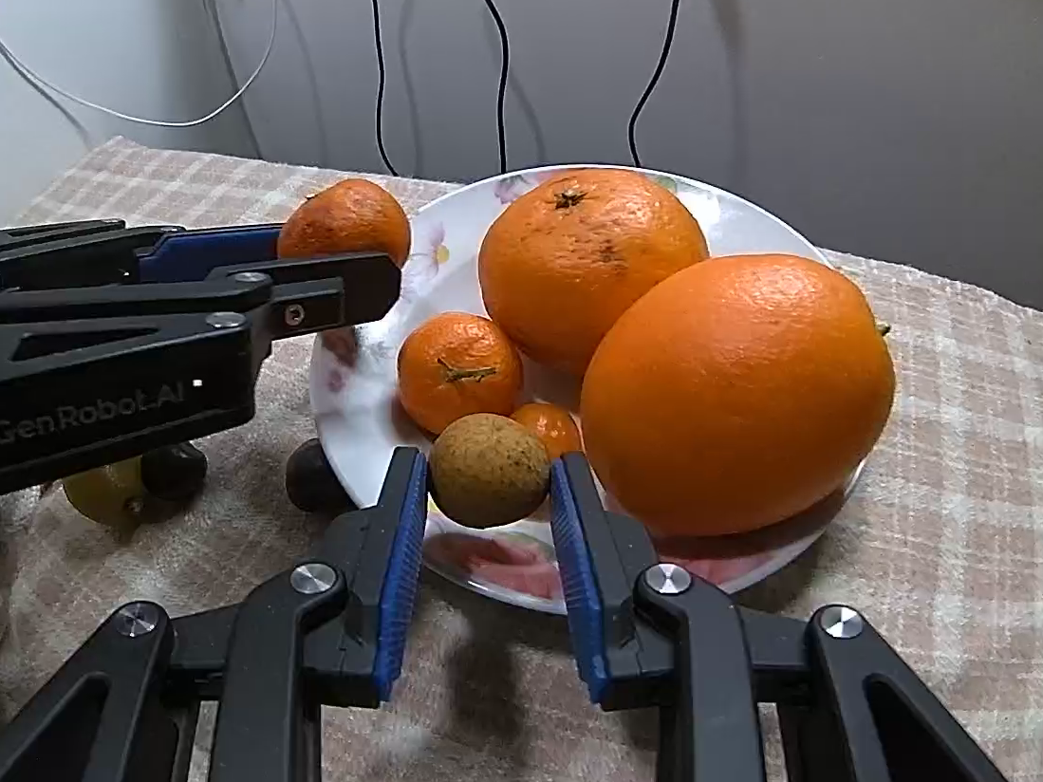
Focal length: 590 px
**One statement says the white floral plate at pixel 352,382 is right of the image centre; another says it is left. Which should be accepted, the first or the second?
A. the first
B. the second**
B.

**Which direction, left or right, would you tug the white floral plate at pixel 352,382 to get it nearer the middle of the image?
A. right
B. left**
A.

